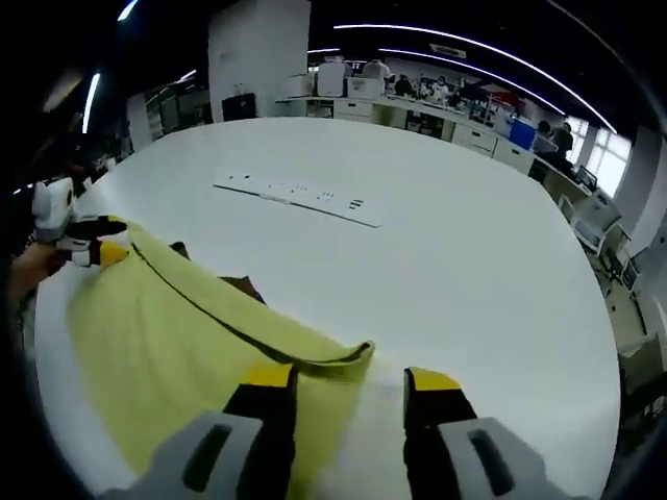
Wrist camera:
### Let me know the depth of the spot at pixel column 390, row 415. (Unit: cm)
Approx. 12 cm

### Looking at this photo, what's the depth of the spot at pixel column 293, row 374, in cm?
Approx. 9 cm

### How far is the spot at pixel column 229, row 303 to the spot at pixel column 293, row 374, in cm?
Approx. 10 cm

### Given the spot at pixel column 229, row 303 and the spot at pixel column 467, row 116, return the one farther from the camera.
The spot at pixel column 467, row 116

